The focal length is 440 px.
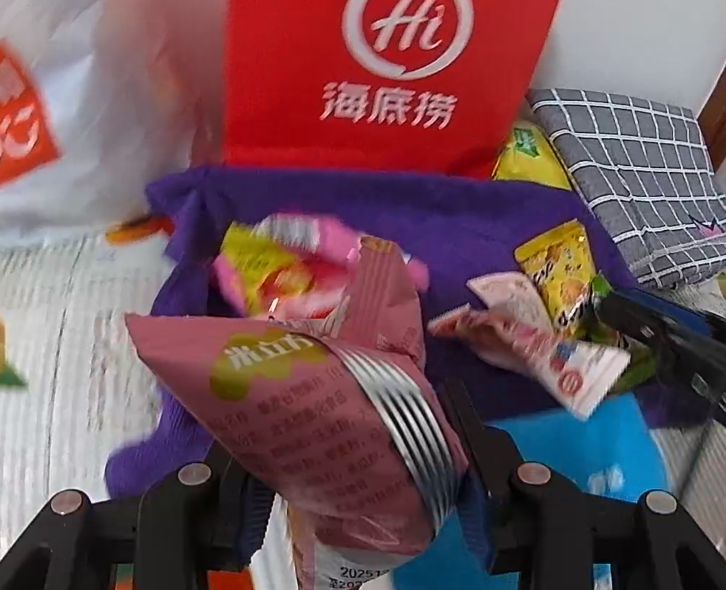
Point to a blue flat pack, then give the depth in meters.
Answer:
[606,455], 0.172 meters

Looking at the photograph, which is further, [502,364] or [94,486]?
[502,364]

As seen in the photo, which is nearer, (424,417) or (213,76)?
(424,417)

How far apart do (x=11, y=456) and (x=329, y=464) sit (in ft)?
0.688

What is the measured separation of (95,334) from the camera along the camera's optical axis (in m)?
0.225

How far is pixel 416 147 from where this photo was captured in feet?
1.044

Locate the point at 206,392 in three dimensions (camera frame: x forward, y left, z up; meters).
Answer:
(0.064, 0.024, -0.015)

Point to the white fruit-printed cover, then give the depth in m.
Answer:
(12,462), 0.164 m

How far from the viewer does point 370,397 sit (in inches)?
2.93

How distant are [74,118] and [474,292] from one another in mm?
277

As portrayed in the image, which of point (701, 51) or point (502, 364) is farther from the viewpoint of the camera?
point (701, 51)

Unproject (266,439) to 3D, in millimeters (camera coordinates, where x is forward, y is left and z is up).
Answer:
(69, 16, -24)

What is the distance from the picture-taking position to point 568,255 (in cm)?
28.0

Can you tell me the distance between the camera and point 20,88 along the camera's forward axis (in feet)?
0.543

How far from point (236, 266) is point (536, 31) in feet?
0.850

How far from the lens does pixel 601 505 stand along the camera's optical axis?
7.0 centimetres

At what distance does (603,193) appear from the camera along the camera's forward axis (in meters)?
0.353

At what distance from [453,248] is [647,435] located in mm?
199

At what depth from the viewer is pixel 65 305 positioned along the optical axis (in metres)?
0.232
